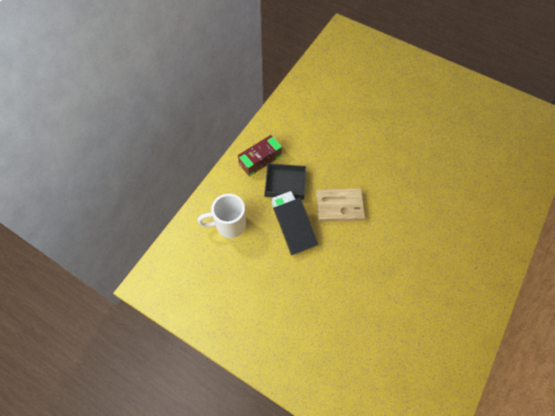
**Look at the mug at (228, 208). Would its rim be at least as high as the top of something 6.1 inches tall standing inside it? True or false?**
false

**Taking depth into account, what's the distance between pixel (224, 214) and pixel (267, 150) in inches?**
8.1

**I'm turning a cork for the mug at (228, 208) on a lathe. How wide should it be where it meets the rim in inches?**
2.7

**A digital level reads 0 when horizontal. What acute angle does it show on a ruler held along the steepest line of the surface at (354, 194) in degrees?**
0

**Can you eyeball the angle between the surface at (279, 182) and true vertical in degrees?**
90

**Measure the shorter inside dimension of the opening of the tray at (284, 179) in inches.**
3.3

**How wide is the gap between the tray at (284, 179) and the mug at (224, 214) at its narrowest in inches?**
3.1

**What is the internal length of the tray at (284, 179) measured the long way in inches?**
3.9

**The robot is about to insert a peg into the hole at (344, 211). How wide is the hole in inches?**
0.9

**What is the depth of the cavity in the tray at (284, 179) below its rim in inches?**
0.9

